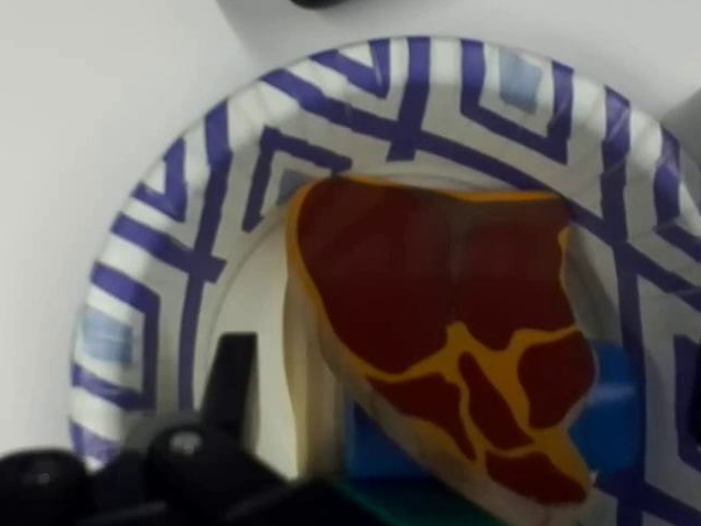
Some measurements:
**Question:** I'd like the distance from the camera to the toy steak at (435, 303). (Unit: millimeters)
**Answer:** 176 mm

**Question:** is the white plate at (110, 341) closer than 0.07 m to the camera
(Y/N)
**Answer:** N

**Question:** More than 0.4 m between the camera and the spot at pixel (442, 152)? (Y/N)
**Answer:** N

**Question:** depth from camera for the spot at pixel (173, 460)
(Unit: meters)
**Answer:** 0.110 m

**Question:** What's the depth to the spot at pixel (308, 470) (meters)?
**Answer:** 0.200 m

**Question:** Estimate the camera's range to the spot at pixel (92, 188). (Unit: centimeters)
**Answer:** 20.6 cm

